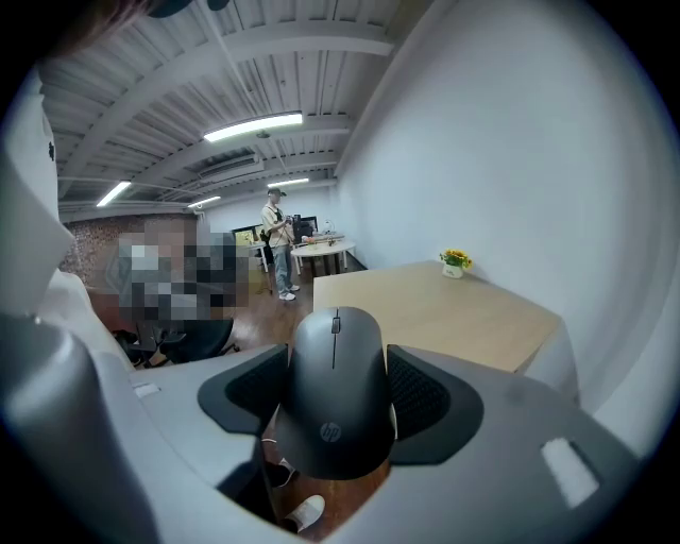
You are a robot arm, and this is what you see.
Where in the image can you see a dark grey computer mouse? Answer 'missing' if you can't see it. (337, 390)
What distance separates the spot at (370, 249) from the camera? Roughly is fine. roughly 2.9 m
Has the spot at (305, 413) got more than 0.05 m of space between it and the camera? yes
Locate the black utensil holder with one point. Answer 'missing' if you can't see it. missing
